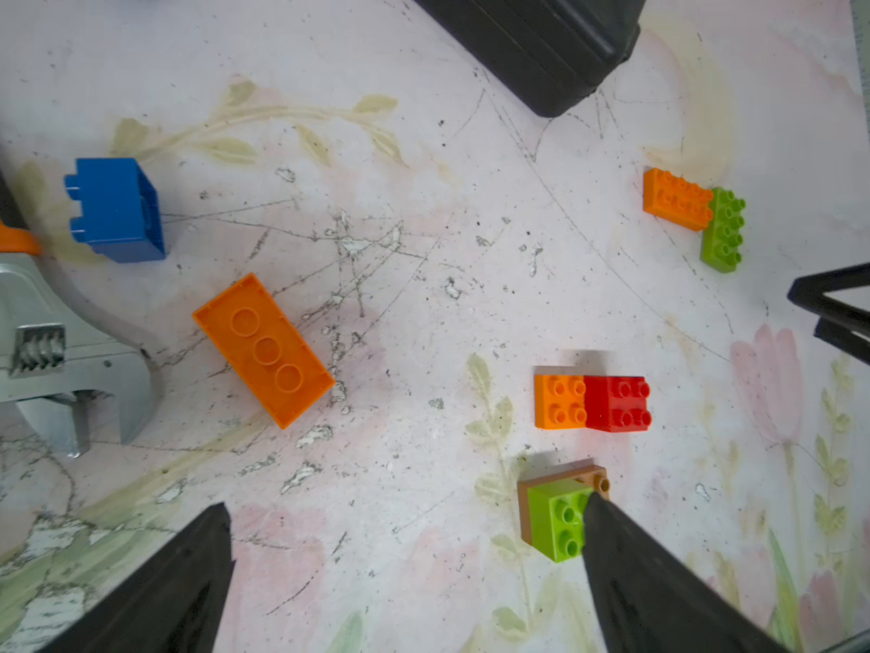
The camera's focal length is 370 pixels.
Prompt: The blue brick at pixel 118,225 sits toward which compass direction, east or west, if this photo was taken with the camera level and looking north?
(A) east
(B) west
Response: (B)

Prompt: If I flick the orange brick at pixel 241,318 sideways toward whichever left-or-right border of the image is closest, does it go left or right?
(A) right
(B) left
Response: (B)

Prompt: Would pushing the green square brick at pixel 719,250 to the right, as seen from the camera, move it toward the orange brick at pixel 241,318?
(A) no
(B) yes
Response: (A)

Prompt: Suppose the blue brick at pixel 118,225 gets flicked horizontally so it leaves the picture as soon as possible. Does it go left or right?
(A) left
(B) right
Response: (A)

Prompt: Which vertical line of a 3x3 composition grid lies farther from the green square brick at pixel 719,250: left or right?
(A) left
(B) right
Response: (A)

